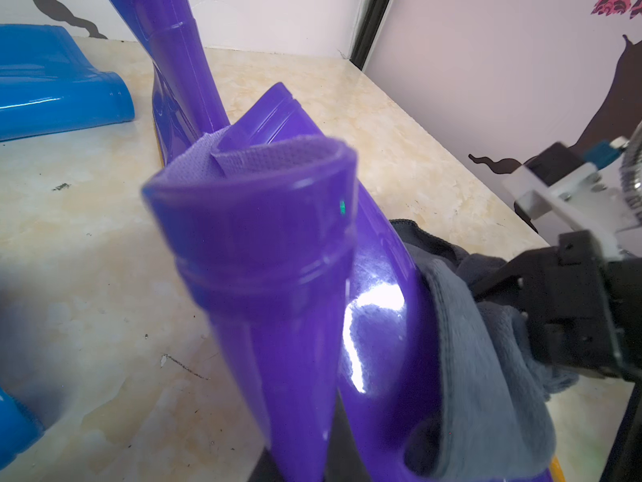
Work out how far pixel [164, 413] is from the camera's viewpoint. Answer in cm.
approx. 16.5 cm
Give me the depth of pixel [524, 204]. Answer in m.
approx. 0.204 m
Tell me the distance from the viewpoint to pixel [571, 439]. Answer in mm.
approx. 258 mm
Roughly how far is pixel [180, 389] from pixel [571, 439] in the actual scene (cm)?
approx. 33.2 cm
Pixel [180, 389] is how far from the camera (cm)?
approx. 17.4 cm
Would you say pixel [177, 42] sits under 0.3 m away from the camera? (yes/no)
yes
